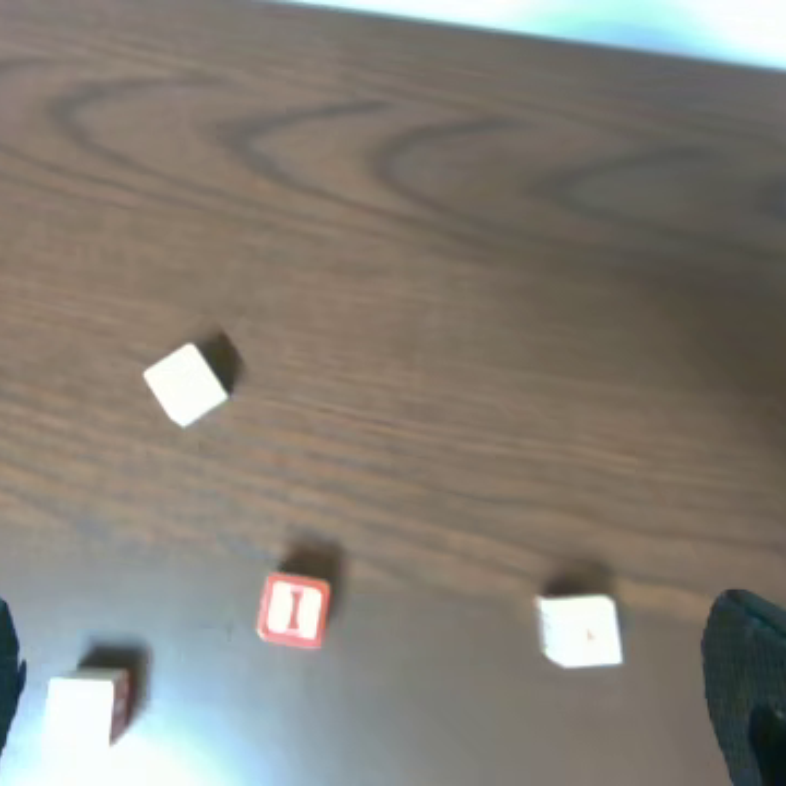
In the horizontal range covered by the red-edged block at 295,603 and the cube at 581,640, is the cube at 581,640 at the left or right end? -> right
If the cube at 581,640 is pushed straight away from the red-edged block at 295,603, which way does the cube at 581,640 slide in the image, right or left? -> right
